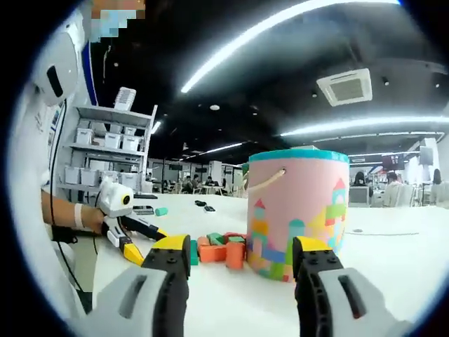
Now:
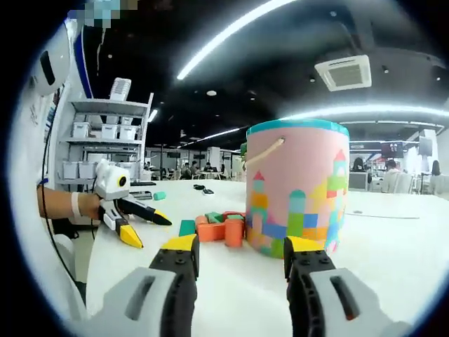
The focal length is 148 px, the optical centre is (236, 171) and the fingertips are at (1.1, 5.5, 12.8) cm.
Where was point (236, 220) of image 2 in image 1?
[237, 242]
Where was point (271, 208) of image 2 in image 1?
[271, 234]
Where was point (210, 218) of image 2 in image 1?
[211, 240]
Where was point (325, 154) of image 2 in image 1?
[324, 184]
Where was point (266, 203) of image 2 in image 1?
[266, 230]
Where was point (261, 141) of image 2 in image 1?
[262, 170]
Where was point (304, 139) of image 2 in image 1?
[304, 170]
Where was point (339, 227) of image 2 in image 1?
[338, 250]
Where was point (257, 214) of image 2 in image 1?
[257, 239]
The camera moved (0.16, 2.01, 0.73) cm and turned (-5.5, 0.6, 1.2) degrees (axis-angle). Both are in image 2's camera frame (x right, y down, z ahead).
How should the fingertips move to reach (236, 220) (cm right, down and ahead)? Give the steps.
Match in image 1: (237, 242)
Lens distortion: small
Corrected for the turn = (237, 242) rotated by (5.5, -0.6, -1.2) degrees = (237, 225)
Shift in y = 225 - 220 = 5 px, too small to triangulate
Depth ~ 24.0 cm
Right of the camera ~ -0.1 cm
Down from the camera ~ 8.2 cm
Offset = (right, down, depth) - fingertips = (-0.1, 8.2, 24.0) - (1.1, 5.5, 12.8) = (-1.2, 2.7, 11.2) cm
Between the fingers? no
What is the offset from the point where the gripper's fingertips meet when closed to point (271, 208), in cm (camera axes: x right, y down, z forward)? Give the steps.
Match in image 1: (271, 234)
Lens distortion: small
Corrected for the turn = (271, 234) rotated by (5.5, -0.6, -1.2) degrees = (269, 217)
Shift in y = 217 - 208 = 9 px, too small to triangulate
Depth ~ 19.1 cm
Right of the camera ~ 4.8 cm
Down from the camera ~ 4.9 cm
Offset = (right, down, depth) - fingertips = (4.8, 4.9, 19.1) - (1.1, 5.5, 12.8) = (3.7, -0.6, 6.3) cm
Between the fingers? no
